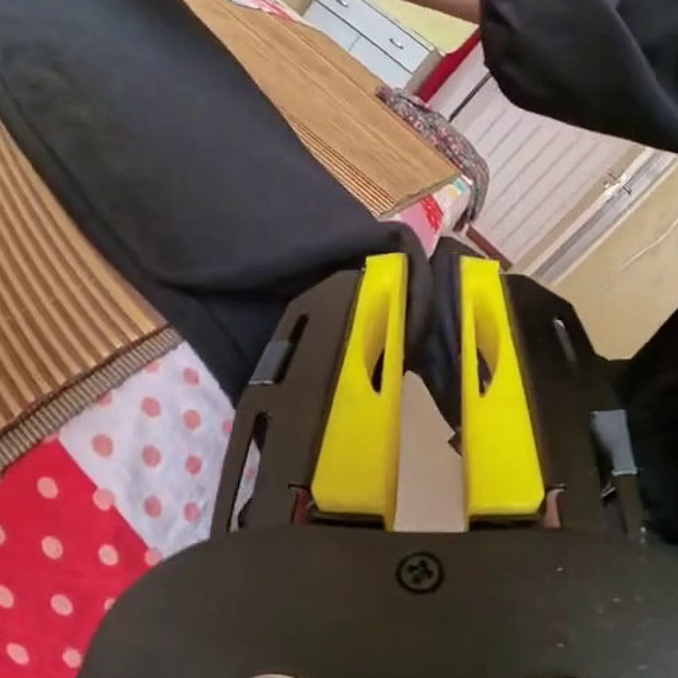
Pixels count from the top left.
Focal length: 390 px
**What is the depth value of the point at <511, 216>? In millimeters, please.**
approximately 2641 mm

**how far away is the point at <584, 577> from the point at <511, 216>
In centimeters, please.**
approximately 303.3 cm

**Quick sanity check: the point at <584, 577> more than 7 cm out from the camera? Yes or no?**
no

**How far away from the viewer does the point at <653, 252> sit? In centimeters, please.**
approximately 111.7 cm

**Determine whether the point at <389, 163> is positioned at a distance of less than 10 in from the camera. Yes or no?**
no

